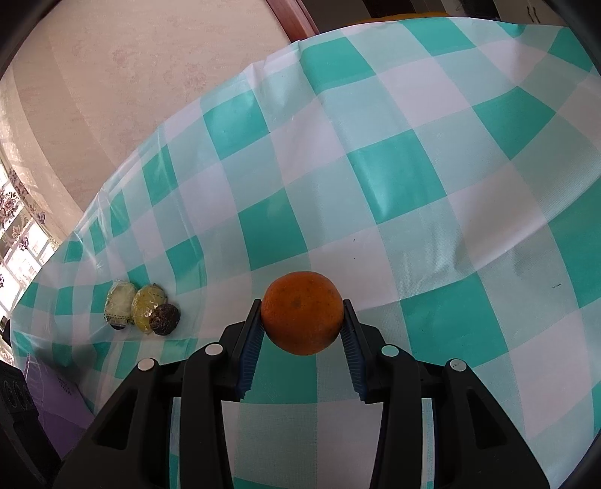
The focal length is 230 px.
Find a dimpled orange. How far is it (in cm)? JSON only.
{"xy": [301, 306], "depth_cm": 9.7}
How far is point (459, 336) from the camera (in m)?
0.101
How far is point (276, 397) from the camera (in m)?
0.123
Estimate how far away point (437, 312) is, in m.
0.117
